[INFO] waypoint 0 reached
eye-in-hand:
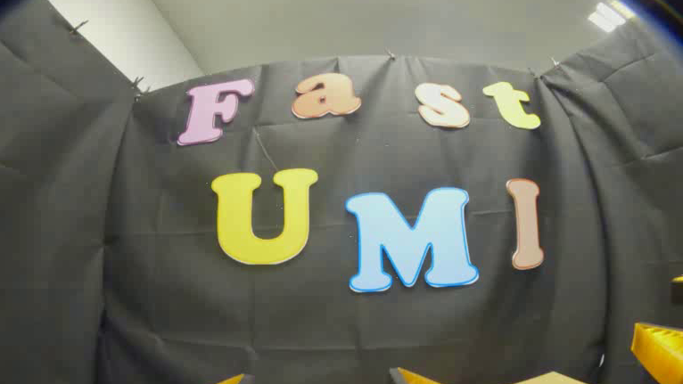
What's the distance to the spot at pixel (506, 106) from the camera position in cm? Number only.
89.9

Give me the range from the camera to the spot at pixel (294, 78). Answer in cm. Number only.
89.6

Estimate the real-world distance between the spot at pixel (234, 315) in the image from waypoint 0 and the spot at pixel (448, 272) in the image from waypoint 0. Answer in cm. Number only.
59.8

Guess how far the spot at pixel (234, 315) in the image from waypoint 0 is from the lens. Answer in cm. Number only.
64.7

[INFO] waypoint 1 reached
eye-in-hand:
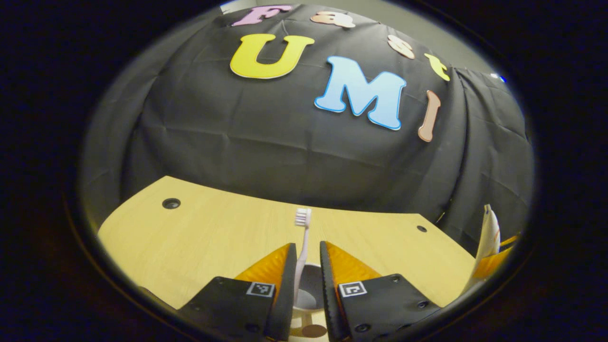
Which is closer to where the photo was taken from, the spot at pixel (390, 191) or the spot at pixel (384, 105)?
spot at pixel (384, 105)

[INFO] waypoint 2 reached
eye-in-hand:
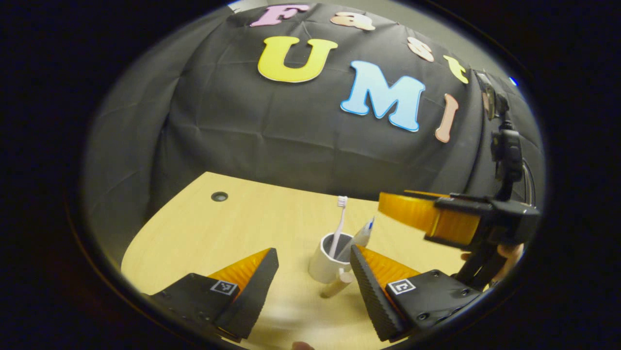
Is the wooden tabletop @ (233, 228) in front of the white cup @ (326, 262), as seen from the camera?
no

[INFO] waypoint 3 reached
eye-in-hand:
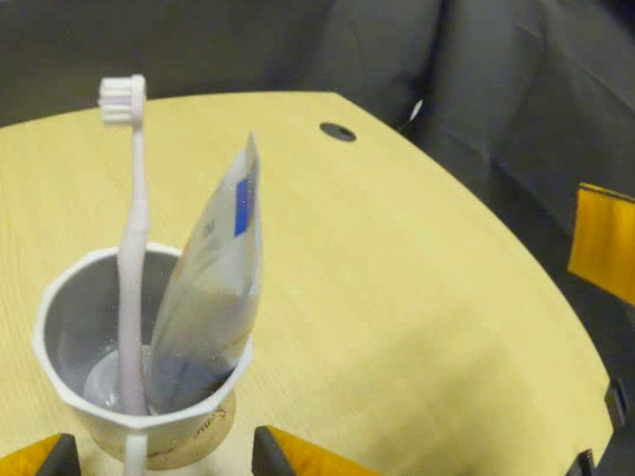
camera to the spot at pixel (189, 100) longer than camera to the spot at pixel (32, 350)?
yes

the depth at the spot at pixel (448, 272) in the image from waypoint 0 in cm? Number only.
71.3

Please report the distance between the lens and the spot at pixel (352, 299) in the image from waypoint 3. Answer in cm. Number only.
32.4

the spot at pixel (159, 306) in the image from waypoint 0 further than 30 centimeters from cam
yes

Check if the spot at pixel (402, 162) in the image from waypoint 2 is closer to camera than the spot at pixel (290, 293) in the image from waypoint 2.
no

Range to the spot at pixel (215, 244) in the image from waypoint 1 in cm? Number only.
24.7

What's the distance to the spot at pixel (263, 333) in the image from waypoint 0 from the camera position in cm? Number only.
63.6

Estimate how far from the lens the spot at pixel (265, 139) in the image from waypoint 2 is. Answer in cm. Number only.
66.2

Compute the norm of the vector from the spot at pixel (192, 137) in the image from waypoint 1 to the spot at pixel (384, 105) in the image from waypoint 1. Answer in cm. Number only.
85.8

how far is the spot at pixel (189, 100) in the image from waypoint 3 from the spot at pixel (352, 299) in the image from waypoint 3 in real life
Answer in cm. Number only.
39.5

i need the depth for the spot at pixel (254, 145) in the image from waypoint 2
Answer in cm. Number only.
67.3

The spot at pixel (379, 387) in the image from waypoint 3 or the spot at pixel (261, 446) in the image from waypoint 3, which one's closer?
spot at pixel (261, 446) in the image from waypoint 3

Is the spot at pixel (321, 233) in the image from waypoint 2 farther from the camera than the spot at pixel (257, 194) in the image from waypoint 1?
no

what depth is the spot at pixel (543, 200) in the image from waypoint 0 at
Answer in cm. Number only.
78.3

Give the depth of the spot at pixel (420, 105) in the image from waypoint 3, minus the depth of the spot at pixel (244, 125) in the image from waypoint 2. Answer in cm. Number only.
12.7

